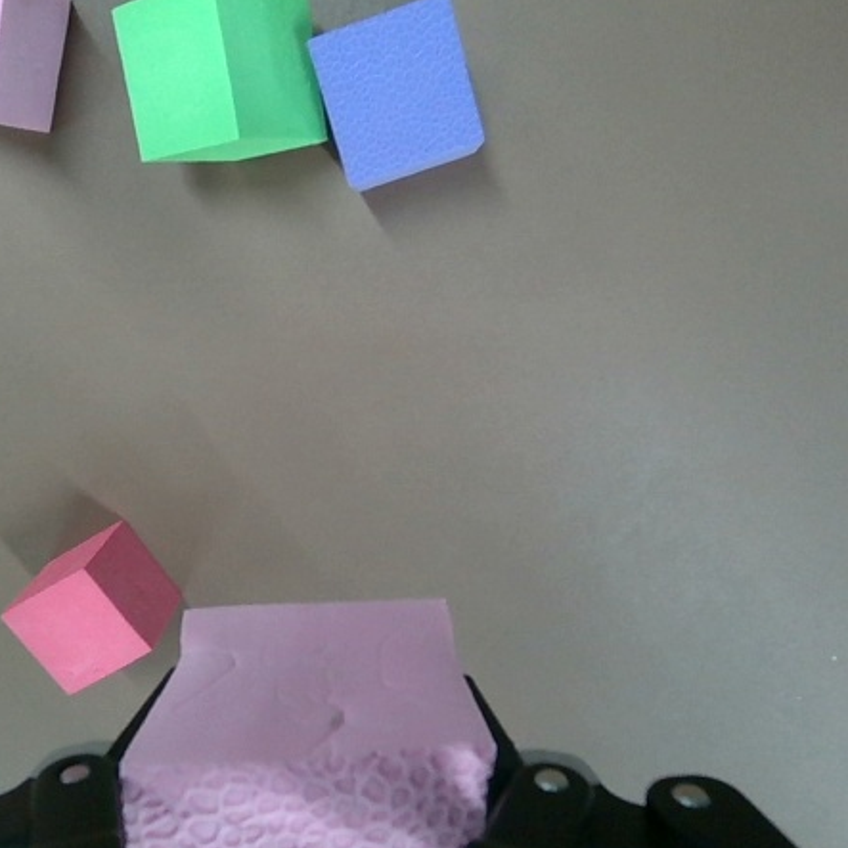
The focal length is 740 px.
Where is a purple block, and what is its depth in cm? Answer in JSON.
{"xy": [393, 69], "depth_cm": 30.3}
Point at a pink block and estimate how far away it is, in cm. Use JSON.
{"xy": [96, 611], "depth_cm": 38.9}
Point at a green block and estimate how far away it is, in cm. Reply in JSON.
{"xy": [219, 75], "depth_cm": 29.0}
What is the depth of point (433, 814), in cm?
12.1
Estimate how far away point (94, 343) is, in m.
0.406
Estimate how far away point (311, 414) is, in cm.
41.3
